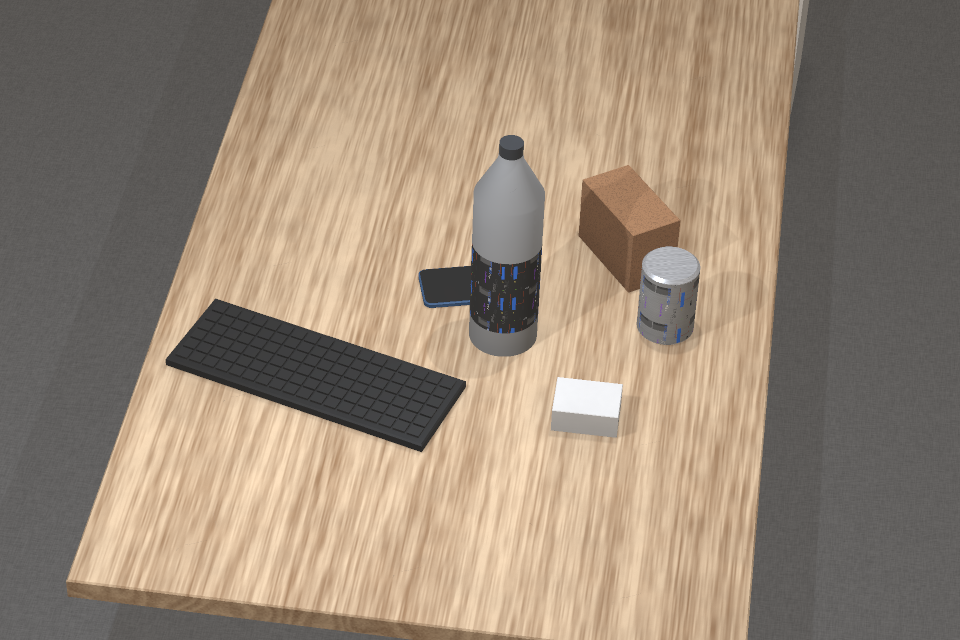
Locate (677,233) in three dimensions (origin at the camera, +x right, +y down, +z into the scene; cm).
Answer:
(25.8, -11.3, 334.6)

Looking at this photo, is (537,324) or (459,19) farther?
(459,19)

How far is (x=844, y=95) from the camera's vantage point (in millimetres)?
4733

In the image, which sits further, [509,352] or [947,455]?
[947,455]

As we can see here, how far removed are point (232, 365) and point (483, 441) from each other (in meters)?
0.336

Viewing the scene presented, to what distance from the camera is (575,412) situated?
10.328 ft

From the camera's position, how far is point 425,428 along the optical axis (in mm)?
3150

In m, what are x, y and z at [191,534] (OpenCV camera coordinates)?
(-0.341, 0.253, 3.024)

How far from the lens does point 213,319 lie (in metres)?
3.284

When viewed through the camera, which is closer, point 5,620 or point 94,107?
point 5,620

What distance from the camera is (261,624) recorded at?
3.725 m

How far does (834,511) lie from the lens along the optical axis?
12.891ft

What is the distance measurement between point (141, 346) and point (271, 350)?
965 mm

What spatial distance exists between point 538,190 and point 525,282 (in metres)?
0.129

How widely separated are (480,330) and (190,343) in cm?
36.8

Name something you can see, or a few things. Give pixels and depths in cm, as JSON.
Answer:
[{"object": "keyboard", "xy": [317, 374], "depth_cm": 321.3}, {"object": "bottle", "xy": [506, 254], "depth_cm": 315.9}]

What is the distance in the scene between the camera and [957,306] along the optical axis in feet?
14.096

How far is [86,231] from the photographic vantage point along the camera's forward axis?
437.9 centimetres
